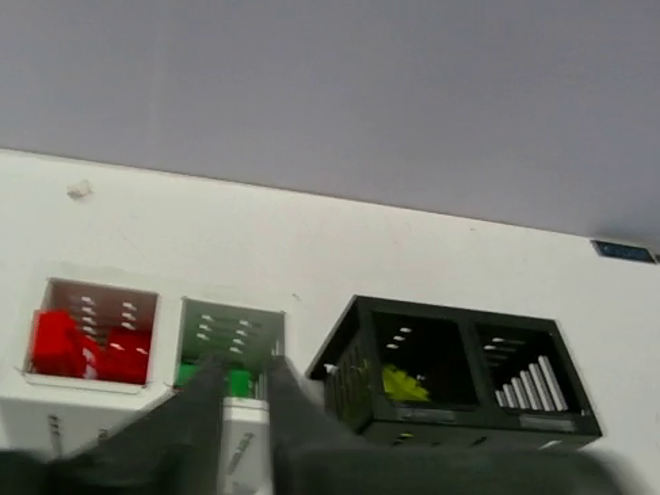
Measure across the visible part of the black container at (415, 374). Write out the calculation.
Real size ~ 22.5 cm
Opposite edges: (313, 362), (587, 397)
Size in pixels = sqrt((587 - 313)**2 + (397 - 362)**2) = 276 px
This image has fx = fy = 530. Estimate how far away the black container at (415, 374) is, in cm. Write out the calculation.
Distance = focal length * real size / size in pixels = 530 * 22.5 / 276 = 43.2 cm
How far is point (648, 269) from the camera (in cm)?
77.5
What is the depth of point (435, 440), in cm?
38.8
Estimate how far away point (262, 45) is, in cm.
52.4
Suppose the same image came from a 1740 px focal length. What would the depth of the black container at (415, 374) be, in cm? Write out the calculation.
Distance = focal length * real size / size in pixels = 1740 * 22.5 / 276 = 141.8 cm
